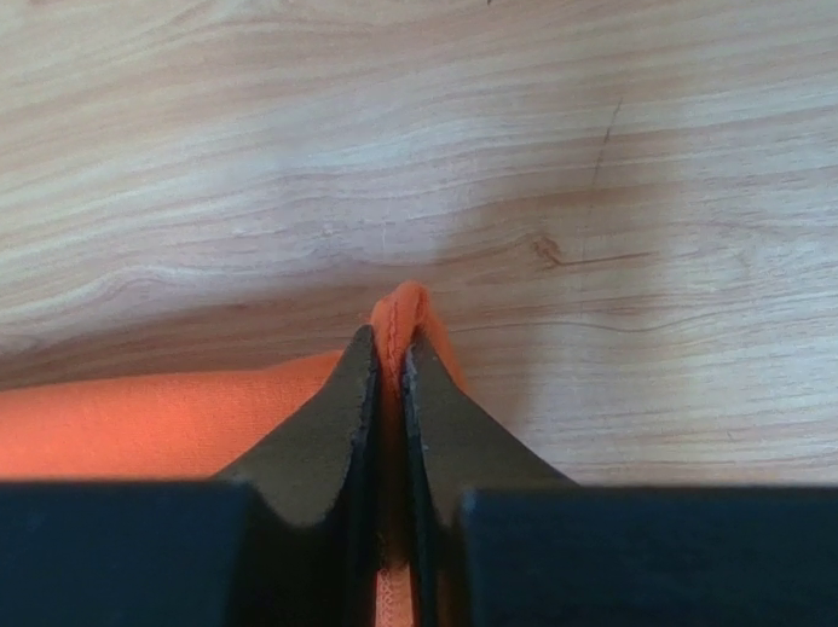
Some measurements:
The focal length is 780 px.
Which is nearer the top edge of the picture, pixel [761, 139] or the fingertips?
Pixel [761, 139].
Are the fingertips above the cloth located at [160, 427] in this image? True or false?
True.
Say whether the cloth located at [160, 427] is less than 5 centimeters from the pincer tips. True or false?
False.
